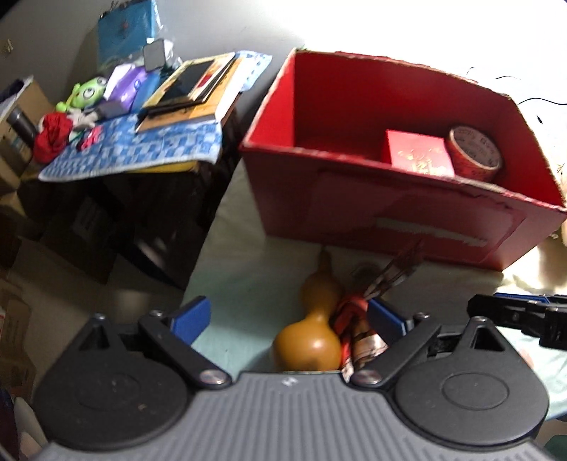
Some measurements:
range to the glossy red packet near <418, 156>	265 millimeters
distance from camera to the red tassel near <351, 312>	198 millimeters
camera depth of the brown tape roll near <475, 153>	294 millimeters
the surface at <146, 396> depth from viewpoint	46 millimeters
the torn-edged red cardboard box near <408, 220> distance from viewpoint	200 millimeters
